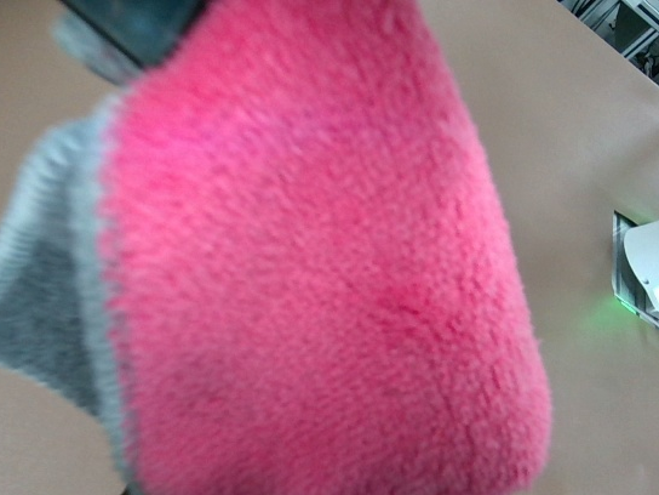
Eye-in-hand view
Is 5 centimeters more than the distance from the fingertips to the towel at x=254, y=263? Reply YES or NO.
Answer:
NO
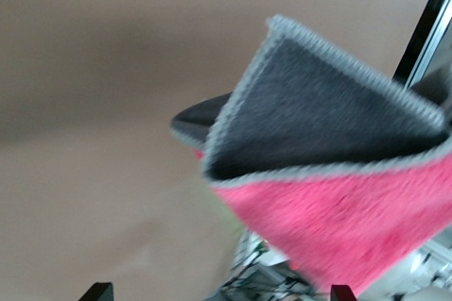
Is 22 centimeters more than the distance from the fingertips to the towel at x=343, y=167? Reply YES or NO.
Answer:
YES
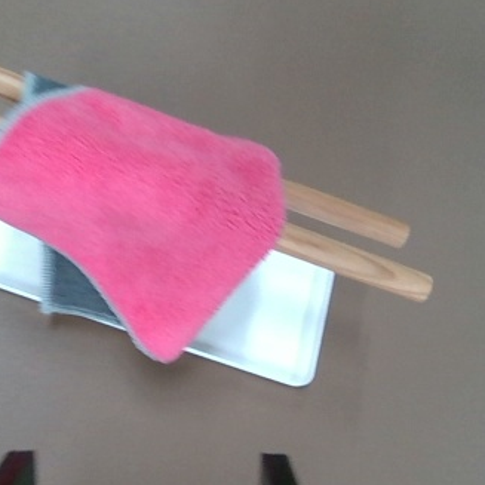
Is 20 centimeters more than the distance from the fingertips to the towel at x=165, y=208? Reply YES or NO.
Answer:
YES
